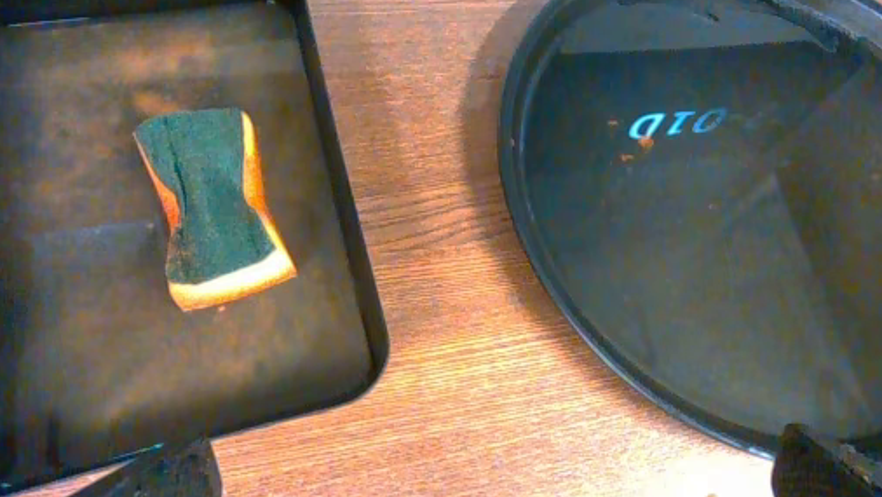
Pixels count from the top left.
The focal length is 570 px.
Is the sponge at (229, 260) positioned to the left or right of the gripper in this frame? left
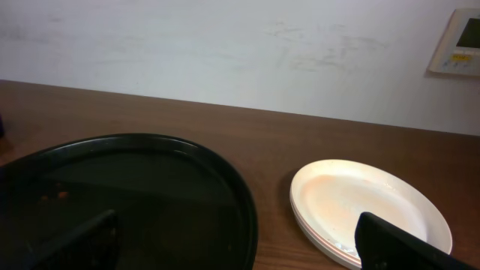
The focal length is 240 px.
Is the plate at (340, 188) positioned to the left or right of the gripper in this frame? right
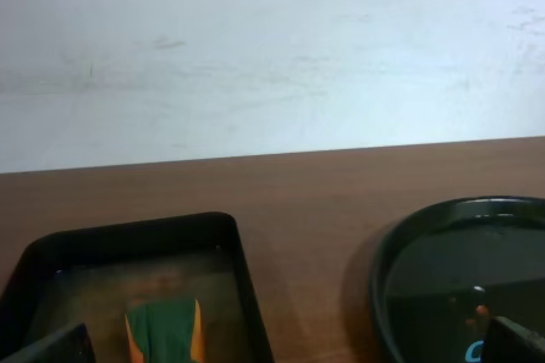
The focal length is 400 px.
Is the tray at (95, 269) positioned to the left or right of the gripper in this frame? left
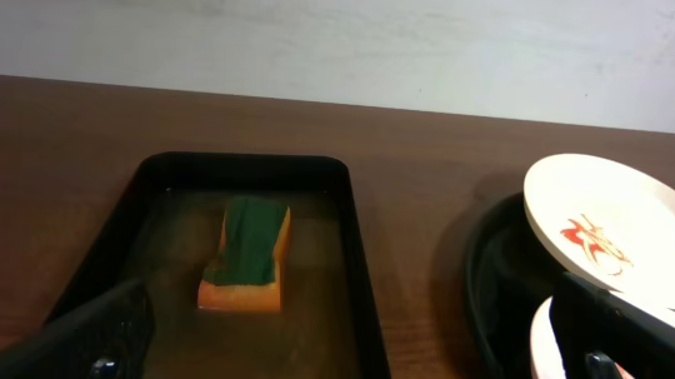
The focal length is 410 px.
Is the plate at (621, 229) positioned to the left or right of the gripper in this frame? right
